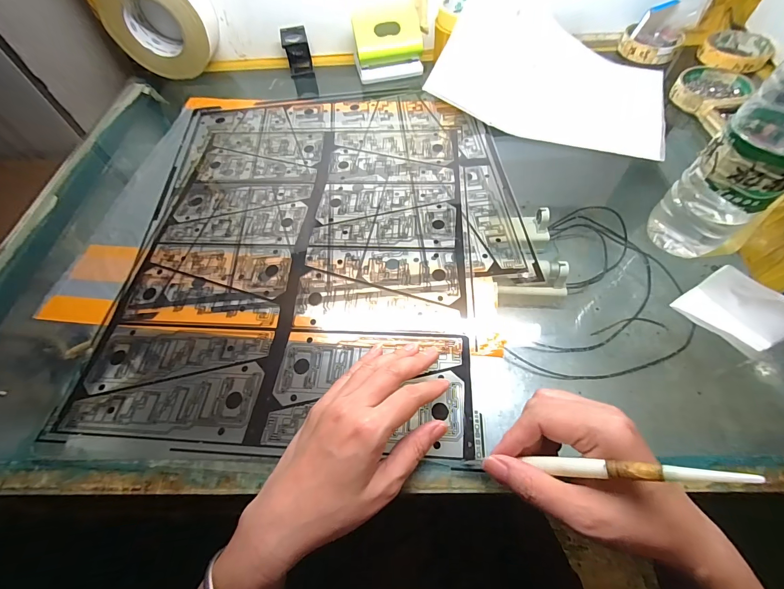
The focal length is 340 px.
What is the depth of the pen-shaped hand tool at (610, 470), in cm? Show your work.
Edges: (462, 462), (766, 478)
True size across the line of sight ≈ 17.8 cm
Size in pixels = √((766 − 462)² + (478 − 462)²) = 304 px
Distance from the camera = focal length × true size / size in pixels = 340 × 17.8 / 304 = 19.9 cm
